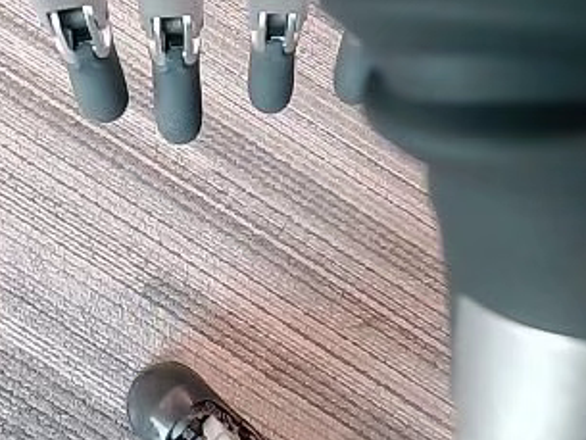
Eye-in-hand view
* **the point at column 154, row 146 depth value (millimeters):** 438
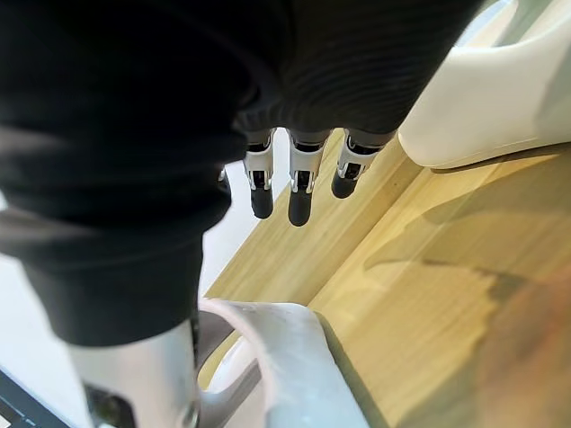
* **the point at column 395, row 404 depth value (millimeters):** 75
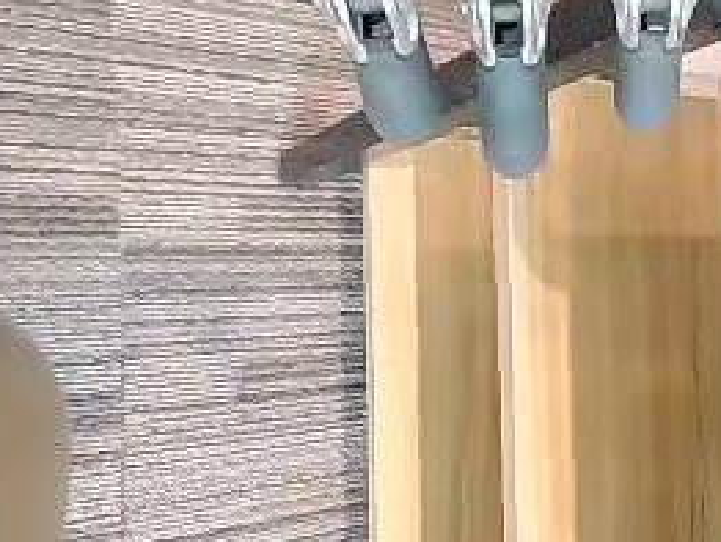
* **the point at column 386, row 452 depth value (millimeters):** 569
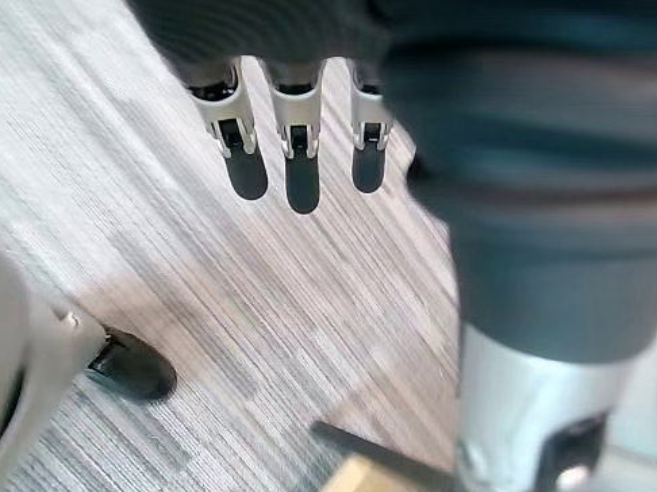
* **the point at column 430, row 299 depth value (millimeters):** 758
